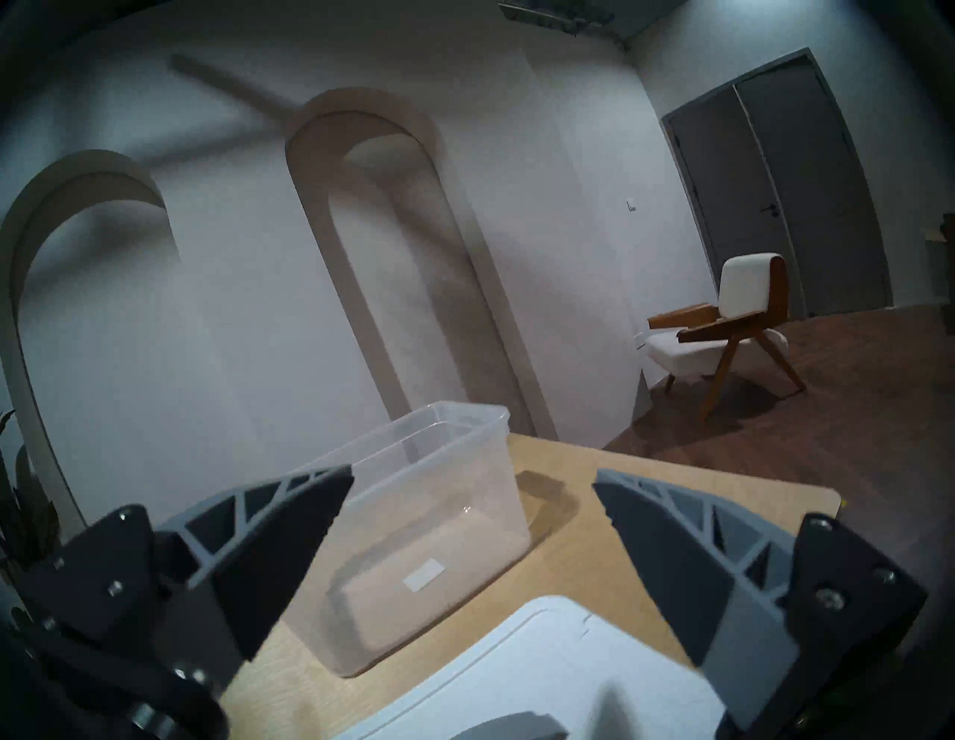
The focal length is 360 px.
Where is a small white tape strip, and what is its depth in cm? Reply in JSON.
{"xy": [432, 568], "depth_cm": 32.3}
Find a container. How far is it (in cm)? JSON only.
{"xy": [429, 522], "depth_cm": 31.8}
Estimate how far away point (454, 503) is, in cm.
33.0
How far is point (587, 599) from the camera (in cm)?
29.8
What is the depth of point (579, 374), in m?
2.069
